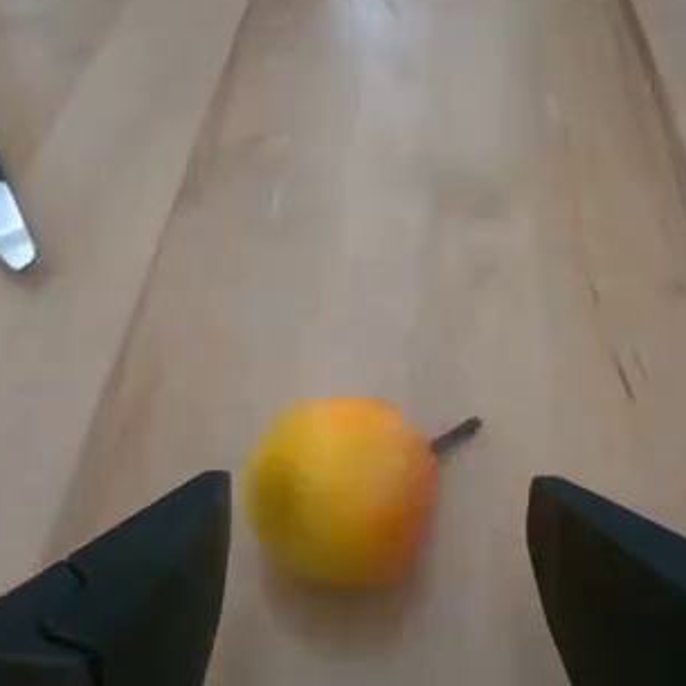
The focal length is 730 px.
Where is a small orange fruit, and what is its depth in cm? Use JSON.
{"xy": [343, 489], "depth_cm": 11.5}
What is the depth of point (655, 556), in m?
0.076
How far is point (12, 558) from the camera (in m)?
0.128
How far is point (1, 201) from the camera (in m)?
0.191
